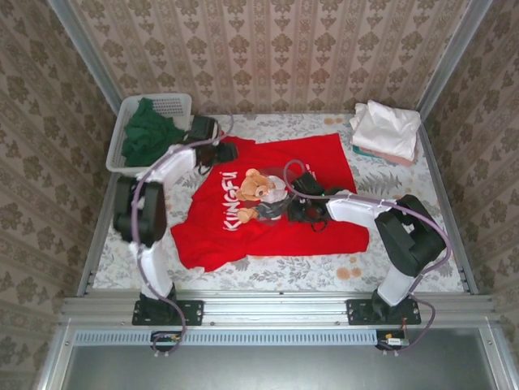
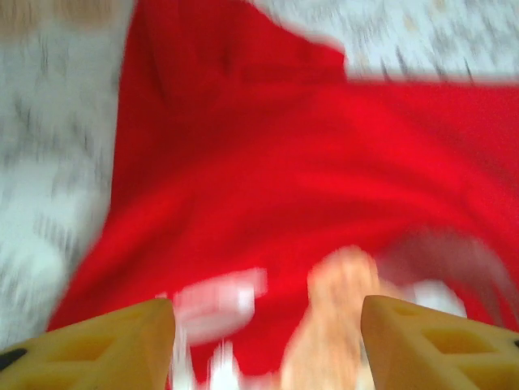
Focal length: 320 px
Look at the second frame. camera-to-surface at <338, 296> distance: 20 centimeters.
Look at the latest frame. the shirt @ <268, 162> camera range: 19 centimeters.
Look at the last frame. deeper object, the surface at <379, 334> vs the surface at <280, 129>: The surface at <280, 129>.
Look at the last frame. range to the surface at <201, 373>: 17 centimeters.
